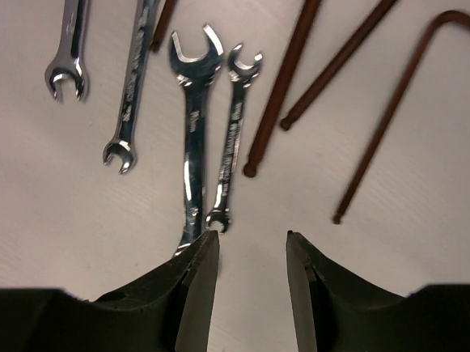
**Question:** In this wrist-camera shot, is the longer hex keys near <280, 87> to the right or the left of the big wrench near <196, 121>?
[1] right
[2] left
**Answer:** 1

**Question:** In which horizontal direction in the image should the gripper be moved to line up with the slim wrench near <234, 129>?
[1] left
[2] right
**Answer:** 1

